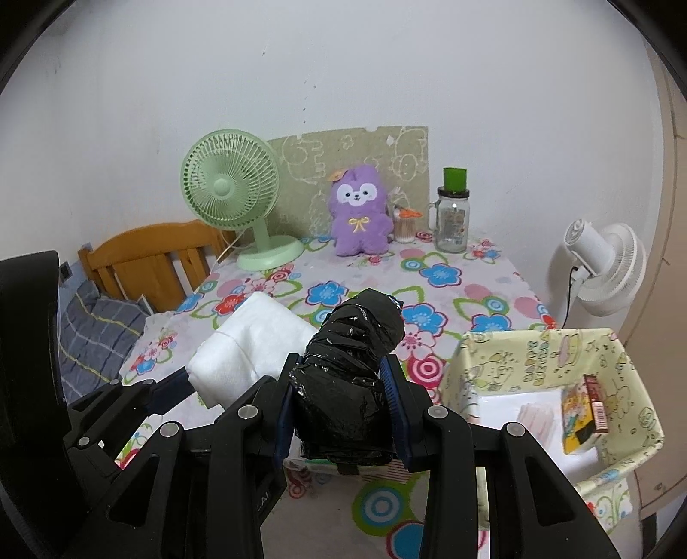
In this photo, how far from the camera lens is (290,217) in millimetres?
700

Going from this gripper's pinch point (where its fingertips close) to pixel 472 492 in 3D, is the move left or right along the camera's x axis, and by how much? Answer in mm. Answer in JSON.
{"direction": "right", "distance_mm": 29}

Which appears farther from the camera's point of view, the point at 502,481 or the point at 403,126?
the point at 403,126

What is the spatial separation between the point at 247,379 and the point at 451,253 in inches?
20.81

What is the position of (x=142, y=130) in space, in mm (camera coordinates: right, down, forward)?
(-641, -531, 545)

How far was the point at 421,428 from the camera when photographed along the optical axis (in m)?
0.071

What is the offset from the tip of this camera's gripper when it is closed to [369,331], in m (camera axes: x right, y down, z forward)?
(0.013, -0.019, 0.000)

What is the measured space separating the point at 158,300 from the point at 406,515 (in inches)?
42.48

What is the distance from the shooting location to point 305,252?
63.8 centimetres

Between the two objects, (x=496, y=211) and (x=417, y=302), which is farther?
(x=496, y=211)

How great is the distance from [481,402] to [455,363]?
74mm

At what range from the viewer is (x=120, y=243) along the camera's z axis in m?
0.750

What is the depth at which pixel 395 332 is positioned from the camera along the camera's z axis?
0.143 m

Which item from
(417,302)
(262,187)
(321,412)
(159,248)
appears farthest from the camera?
(159,248)

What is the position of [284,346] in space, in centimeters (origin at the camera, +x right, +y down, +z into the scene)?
(-3.4, 3.0, 15.2)

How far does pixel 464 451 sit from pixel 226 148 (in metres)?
0.526

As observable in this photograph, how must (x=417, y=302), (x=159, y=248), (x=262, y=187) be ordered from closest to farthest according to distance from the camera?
1. (x=417, y=302)
2. (x=262, y=187)
3. (x=159, y=248)

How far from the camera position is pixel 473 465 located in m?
0.051

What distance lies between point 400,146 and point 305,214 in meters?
0.310

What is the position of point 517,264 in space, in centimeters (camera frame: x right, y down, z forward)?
(54.3, -9.5, 68.5)

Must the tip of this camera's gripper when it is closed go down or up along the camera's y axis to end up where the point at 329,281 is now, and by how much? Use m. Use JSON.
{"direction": "up", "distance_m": 0.061}

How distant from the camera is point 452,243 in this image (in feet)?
1.755

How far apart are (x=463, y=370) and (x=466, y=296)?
26.7 cm

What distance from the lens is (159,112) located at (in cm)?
51.8

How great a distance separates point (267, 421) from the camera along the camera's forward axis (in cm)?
7.4

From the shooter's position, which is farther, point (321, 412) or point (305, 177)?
point (305, 177)

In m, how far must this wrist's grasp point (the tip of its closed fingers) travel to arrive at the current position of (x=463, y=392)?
0.103
